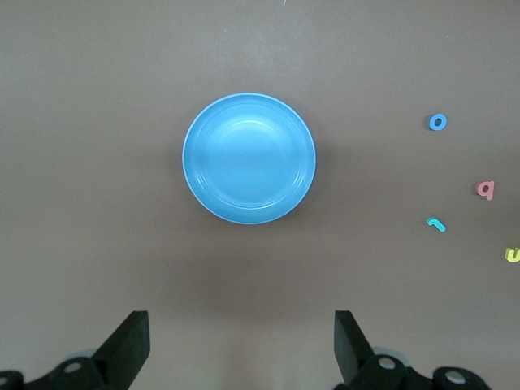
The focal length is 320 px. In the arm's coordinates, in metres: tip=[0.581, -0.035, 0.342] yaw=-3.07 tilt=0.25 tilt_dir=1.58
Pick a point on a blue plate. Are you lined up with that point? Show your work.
Blue plate: pixel (248, 158)
Where the gripper would land: (258, 165)
Offset right in the image ≈ -0.015 m
Offset up in the image ≈ 0.010 m
Image right, in the arm's axes = (cos(yaw), sin(yaw)) = (cos(-3.07), sin(-3.07)) = (-0.997, -0.072)
Image up, in the arm's axes = (-sin(yaw), cos(yaw)) = (0.072, -0.997)
Move = offset right · image right + offset up · image up = -0.015 · (-0.997, -0.072) + 0.010 · (0.072, -0.997) = (0.016, -0.009) m
New position = tip + move = (0.581, -0.035) + (0.016, -0.009) = (0.597, -0.044) m
Distance to move = √(0.016² + (-0.009)²) = 0.018 m
Lined up (within 0.02 m)? 0.018 < 0.02, so yes
